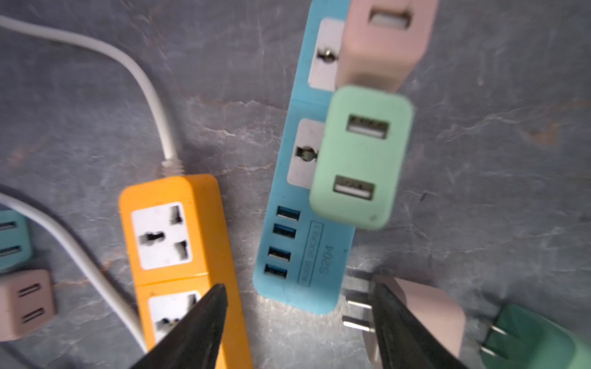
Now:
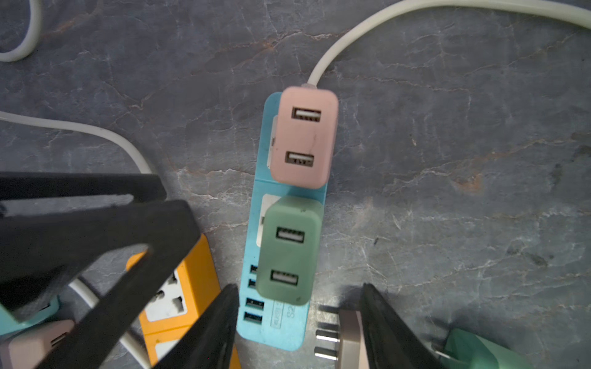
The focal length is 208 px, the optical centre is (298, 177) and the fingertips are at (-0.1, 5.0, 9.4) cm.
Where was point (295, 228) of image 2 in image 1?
[375, 117]
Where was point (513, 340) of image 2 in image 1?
[576, 323]
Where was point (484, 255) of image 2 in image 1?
[551, 221]
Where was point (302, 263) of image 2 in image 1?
[382, 166]
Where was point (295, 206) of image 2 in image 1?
[375, 88]
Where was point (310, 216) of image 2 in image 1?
[400, 100]
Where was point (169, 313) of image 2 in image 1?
[170, 260]
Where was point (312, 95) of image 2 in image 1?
out of view
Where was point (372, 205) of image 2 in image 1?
[423, 154]
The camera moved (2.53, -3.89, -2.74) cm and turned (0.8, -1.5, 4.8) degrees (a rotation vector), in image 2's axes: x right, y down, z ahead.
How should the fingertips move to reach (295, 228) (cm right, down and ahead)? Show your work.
Same point in image 1: (375, 117)
Lens distortion: small
With the camera's turn undone = (375, 117) rotated by (-0.8, 1.5, -4.8) degrees = (376, 113)
Disparity in y = 113 - 228 = -115 px
Pixels from centre = 113 - 177 = -64 px
Depth = (focal length * move down - pixels from centre * move ahead) / disparity = (208 * (-3.89) - (-64) * (-2.74)) / (-115) = (-809.12 - 175.36) / (-115) = -984.48 / (-115) = 8.6 cm
Right of the camera = (x - centre x) * depth / focal length = (295 - 298) * 8.6 / 208 = -0.1 cm
Down from the camera = (y - centre y) * depth / focal length = (228 - 177) * 8.6 / 208 = 2.1 cm
Offset = (right, down, depth) - fingertips = (-0.1, 2.1, 8.6) - (-0.1, 5.0, 9.4) = (0.0, -2.9, -0.8) cm
Between the fingers? no
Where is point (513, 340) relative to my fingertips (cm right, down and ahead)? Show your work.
Same point in image 1: (576, 323)
Lens distortion: small
With the camera's turn undone = (576, 323) rotated by (-0.8, 1.5, -4.8) degrees = (607, 308)
Disparity in x = 607 - 513 = 94 px
Pixels from centre = 607 - 298 = 309 px
Depth = (focal length * move right - pixels from centre * move ahead) / disparity = (208 * 2.53 - 309 * (-2.74)) / 94 = (526.24 - (-846.66)) / 94 = 1372.9 / 94 = 14.6 cm
Right of the camera ≈ 15.1 cm
Down from the camera ≈ 10.8 cm
Offset = (right, down, depth) - fingertips = (15.1, 10.8, 14.6) - (-0.1, 5.0, 9.4) = (15.2, 5.8, 5.2) cm
Between the fingers? no
